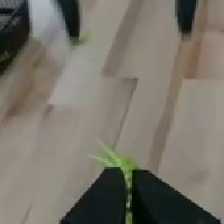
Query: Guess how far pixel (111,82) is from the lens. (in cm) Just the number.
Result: 44.3
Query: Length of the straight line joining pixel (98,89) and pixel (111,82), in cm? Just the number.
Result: 1.6
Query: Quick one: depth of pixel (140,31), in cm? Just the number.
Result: 49.1
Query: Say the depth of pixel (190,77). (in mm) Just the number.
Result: 424
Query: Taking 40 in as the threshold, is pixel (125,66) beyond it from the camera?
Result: no
